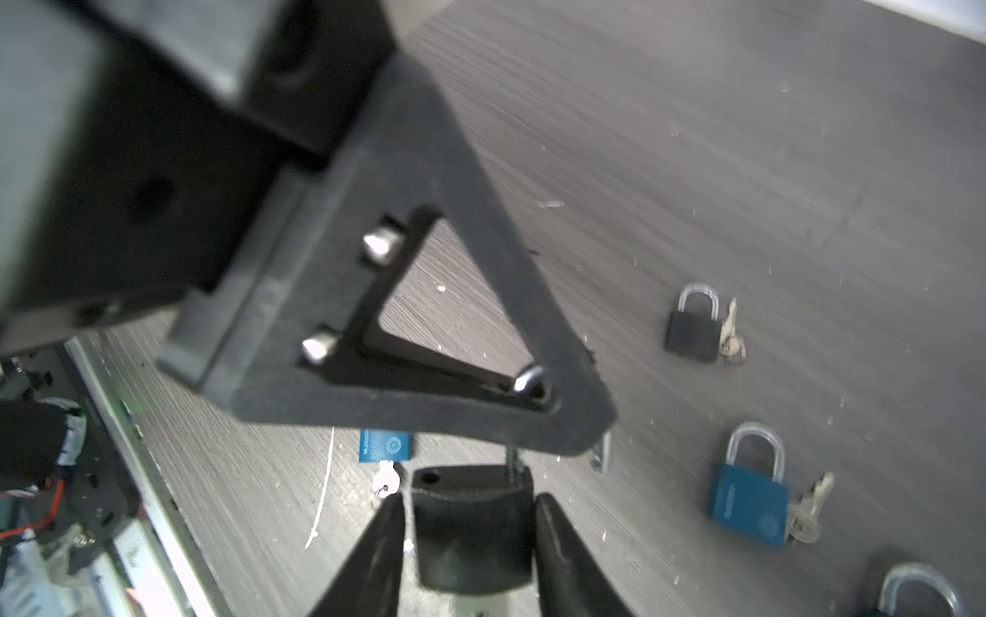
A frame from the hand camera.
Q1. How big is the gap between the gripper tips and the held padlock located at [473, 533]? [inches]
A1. 0.4

